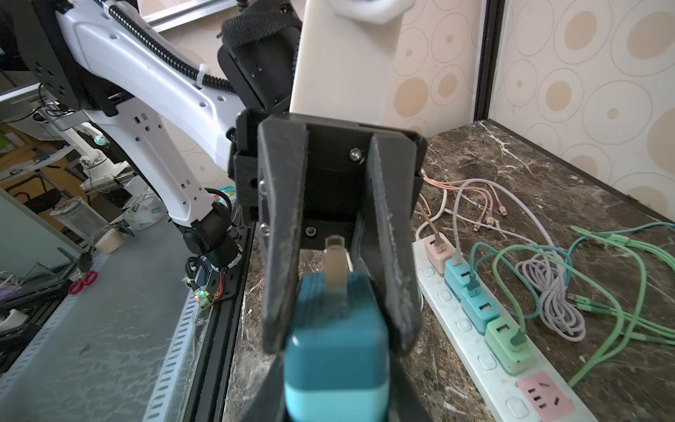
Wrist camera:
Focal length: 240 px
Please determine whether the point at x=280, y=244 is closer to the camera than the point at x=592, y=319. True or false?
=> True.
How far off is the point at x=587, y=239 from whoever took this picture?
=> About 37.5 centimetres.
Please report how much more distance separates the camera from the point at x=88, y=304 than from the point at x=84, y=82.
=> About 30.5 centimetres.
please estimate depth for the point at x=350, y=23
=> About 9.5 centimetres.
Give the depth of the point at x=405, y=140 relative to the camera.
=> About 10.4 centimetres.
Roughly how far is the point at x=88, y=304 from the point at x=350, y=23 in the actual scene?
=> About 80.3 centimetres.
